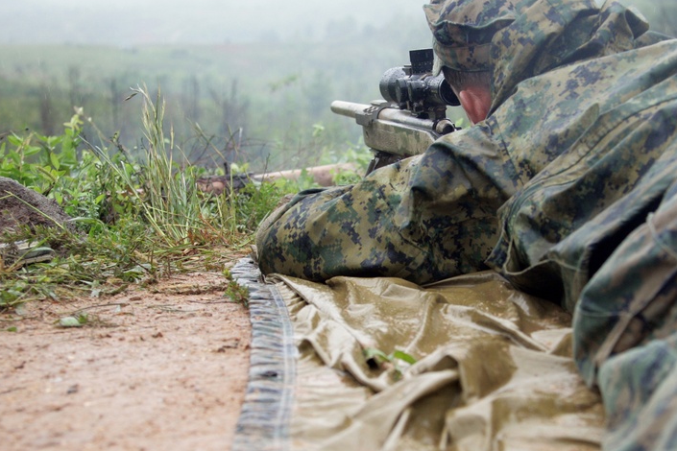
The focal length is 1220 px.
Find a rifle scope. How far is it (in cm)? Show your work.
Pixel: (418, 85)
Edge pixels: (383, 75), (459, 100)
Apparent size = √((459 - 383)² + (100 - 75)²) = 80 px
Real size ≈ 13.7 cm
Distance = focal length × real size / apparent size = 1220 × 13.7 / 80 = 208.9 cm
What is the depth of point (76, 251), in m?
2.142
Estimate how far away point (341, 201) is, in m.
1.837
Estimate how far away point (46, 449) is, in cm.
136.6
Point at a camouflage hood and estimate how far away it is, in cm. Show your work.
Pixel: (523, 22)
Edge pixels: (427, 18), (648, 26)
Apparent size = √((648 - 427)² + (26 - 18)²) = 221 px
Real size ≈ 32.2 cm
Distance = focal length × real size / apparent size = 1220 × 32.2 / 221 = 177.8 cm
